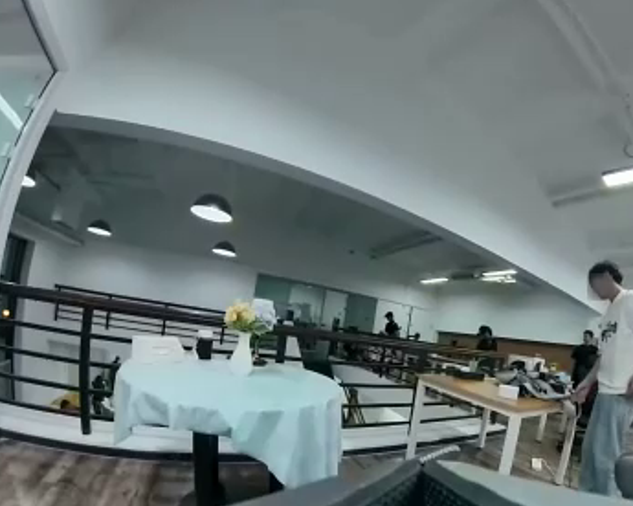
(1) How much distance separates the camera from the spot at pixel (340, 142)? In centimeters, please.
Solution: Somewhere near 234.2 centimeters.
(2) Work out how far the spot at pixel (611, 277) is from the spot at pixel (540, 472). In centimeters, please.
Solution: Looks like 174.8 centimeters.
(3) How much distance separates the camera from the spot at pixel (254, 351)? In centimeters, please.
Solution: I'd say 160.4 centimeters.
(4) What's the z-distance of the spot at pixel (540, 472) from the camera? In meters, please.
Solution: The camera is 1.265 meters from the spot at pixel (540, 472).
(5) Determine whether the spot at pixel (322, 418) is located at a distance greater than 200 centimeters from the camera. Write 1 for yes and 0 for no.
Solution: 0
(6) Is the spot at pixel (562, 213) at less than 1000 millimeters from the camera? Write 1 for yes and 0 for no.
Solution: 0
